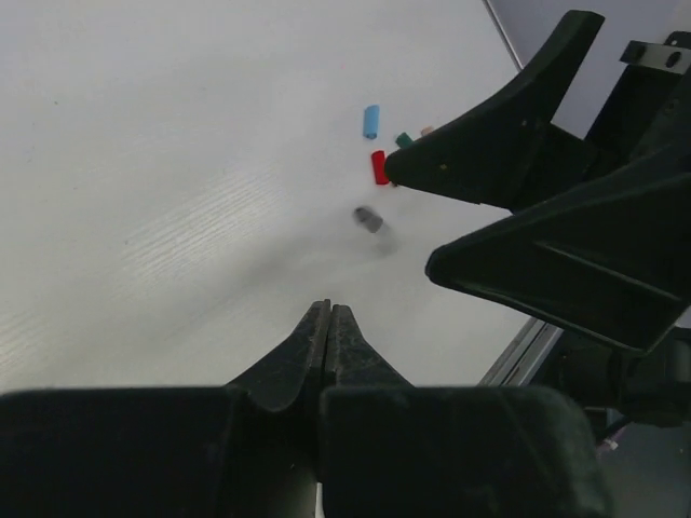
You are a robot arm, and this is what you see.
Query: Need the camera-distance difference: the point at column 659, row 467 minus the point at column 236, row 100. Tell me briefly.
Result: I'd say 233 millimetres.
Query: Need the camera-distance difference: the point at column 183, row 378 minus the point at column 346, row 359. Tell me briefly.
Result: I'd say 182 millimetres.
Query: Need the camera-distance difference: the point at column 389, row 344 minus the point at column 497, row 149. Tell me briefly.
Result: I'd say 145 millimetres.
Query: Can you tell how far the point at column 280, row 91 is from the camera? Tell me briefly.
Result: 355 millimetres.
Query: Estimate, in the real 3D scene, the distance from the point at column 389, row 344 to the point at column 346, row 359. Tell me briefly.
Result: Somewhere around 281 millimetres.
